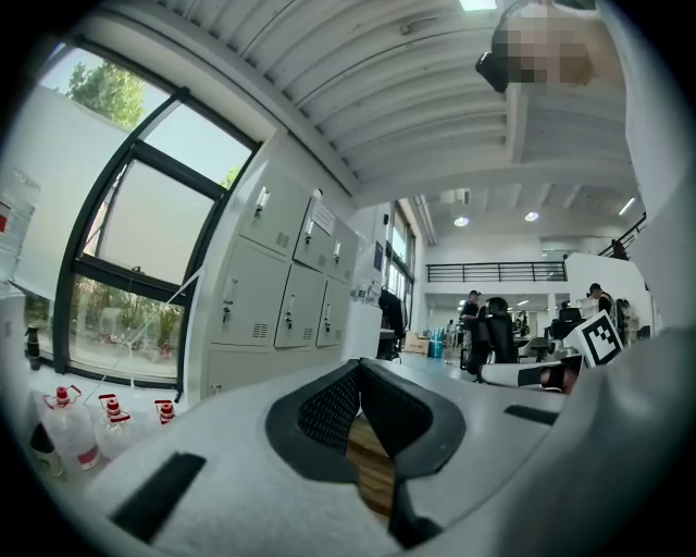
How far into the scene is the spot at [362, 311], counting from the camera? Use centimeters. 131.2
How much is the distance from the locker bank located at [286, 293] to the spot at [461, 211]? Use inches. 267.4
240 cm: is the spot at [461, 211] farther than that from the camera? yep
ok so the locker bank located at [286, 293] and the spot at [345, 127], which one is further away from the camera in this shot spot at [345, 127]
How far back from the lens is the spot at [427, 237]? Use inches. 246.9
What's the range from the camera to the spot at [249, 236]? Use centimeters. 63.5
